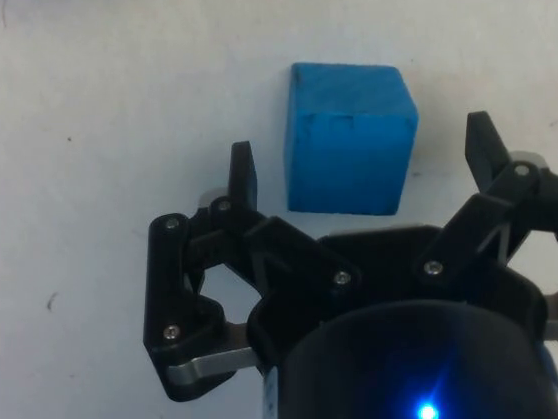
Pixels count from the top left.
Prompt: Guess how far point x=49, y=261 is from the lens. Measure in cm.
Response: 34.5 cm

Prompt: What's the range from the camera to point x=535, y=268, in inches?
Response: 13.9 in

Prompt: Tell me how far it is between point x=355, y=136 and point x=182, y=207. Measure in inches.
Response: 4.7 in

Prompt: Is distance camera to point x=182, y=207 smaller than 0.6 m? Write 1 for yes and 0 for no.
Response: 1

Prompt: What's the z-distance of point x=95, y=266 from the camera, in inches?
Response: 13.7 in

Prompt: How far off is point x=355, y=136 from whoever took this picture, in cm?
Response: 24.4 cm

